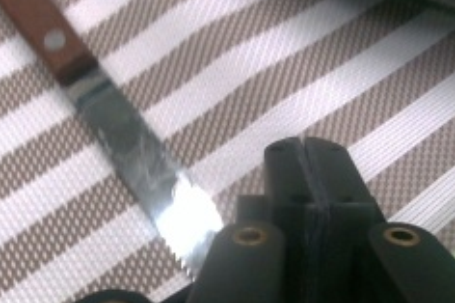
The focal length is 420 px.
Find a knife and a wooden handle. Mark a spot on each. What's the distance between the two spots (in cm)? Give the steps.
Knife: pixel (176, 203), depth ~ 11.4 cm
Wooden handle: pixel (26, 2), depth ~ 12.3 cm
Difference across the image ~ 7.6 cm
Depth difference = 12.3 - 11.4 = 0.9 cm
Distance = sqrt(difference across the image**2 + depth difference**2) = sqrt(7.6**2 + 0.9**2) = 7.7 cm
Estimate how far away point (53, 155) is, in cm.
11.7
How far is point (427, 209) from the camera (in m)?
0.117
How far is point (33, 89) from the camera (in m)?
0.122
